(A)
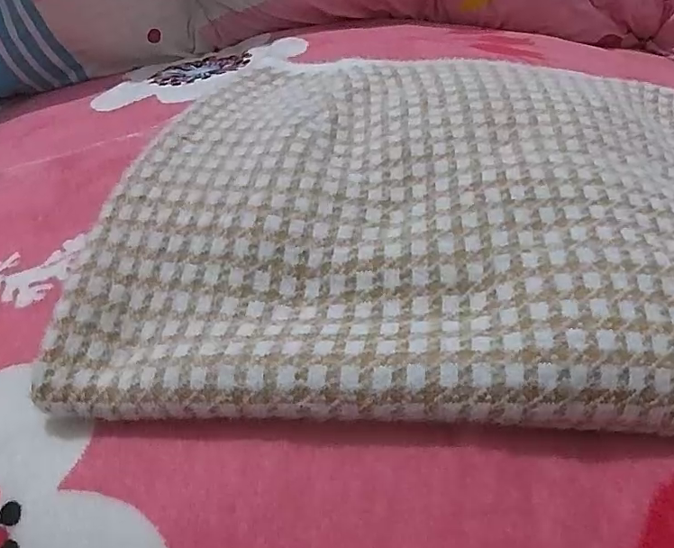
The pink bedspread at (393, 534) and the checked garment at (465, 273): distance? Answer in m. Approximately 0.114 m
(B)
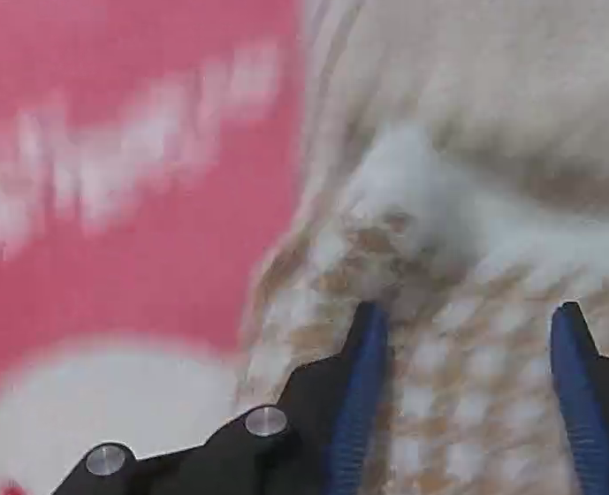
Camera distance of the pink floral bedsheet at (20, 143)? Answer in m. Approximately 0.201 m
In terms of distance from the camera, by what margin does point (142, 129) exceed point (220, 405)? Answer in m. Approximately 0.066 m
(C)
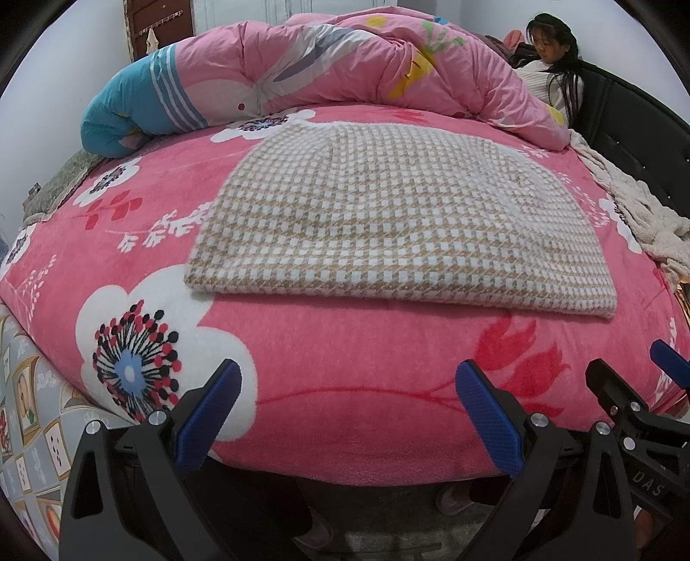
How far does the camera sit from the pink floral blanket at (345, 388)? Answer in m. Approximately 0.185 m
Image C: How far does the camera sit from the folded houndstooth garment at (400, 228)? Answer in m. Approximately 0.232 m
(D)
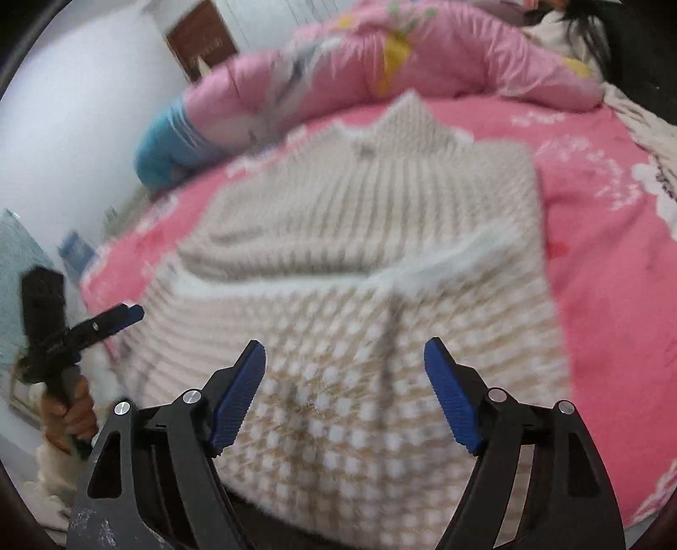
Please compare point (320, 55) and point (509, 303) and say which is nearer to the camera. Point (509, 303)
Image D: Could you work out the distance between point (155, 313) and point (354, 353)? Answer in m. Approximately 0.231 m
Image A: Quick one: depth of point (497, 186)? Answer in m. Approximately 0.261 m
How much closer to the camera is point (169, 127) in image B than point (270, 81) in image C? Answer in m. 0.304 m
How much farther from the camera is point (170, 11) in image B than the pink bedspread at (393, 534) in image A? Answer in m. 0.078 m
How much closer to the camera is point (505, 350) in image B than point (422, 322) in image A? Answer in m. 0.106 m
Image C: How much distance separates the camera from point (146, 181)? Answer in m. Approximately 0.367 m
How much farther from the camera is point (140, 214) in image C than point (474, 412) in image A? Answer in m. 0.098 m
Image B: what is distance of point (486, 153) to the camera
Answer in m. Approximately 0.144 m
